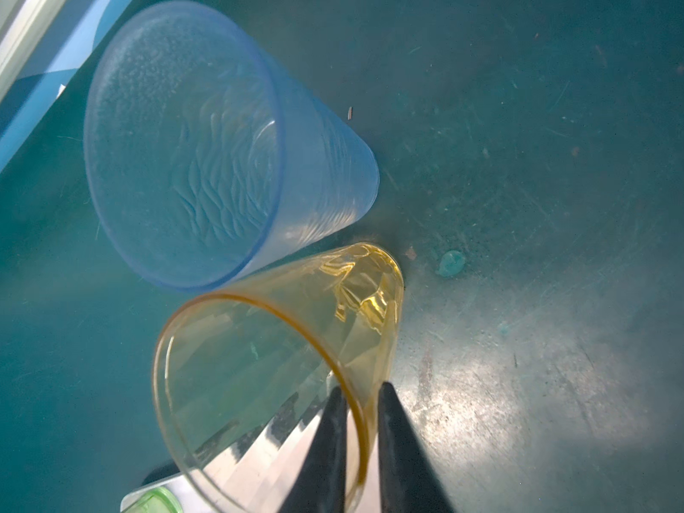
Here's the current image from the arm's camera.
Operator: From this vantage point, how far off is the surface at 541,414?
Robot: 19.6 cm
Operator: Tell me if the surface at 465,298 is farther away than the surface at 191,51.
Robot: yep
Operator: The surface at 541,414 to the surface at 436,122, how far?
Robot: 19.9 cm
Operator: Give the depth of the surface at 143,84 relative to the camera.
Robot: 9.0 cm
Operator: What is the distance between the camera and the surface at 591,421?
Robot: 18.6 cm
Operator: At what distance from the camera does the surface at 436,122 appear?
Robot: 18.8 cm
